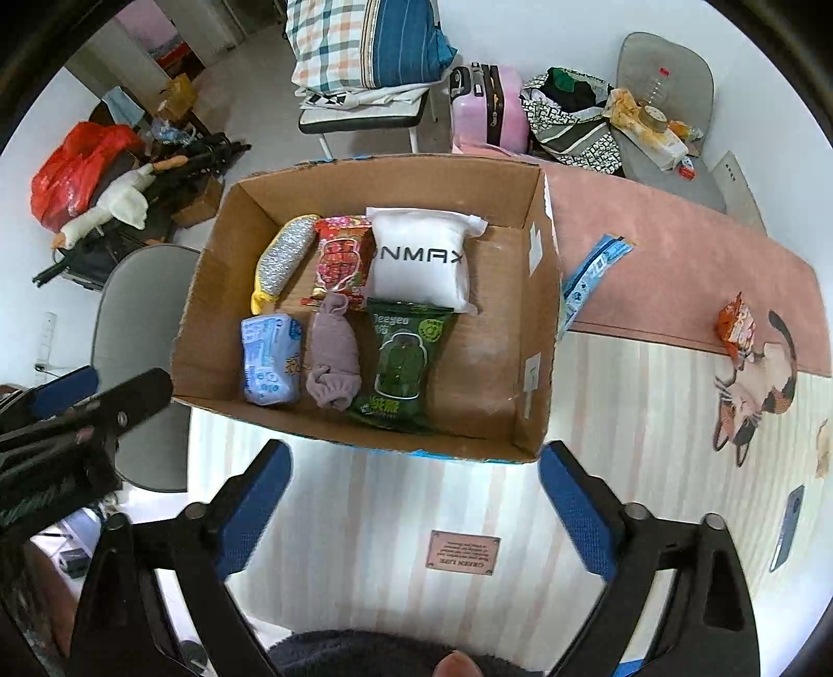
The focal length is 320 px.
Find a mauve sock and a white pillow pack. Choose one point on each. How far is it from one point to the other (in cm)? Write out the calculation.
Mauve sock: pixel (333, 358), depth ≈ 30.3 cm
White pillow pack: pixel (421, 260), depth ≈ 28.9 cm
Gap across the image ≈ 12.4 cm
Depth gap = 30.3 - 28.9 = 1.4 cm
Straight-line distance = √(gap across the image² + depth gap²) = √(12.4² + 1.4²) = 12.5 cm
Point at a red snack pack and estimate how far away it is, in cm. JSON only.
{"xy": [340, 260], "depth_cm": 32.9}
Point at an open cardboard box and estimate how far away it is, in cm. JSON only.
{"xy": [532, 323], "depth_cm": 27.7}
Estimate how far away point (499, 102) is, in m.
0.670
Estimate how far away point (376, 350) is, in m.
0.335
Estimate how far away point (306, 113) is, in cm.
83.5
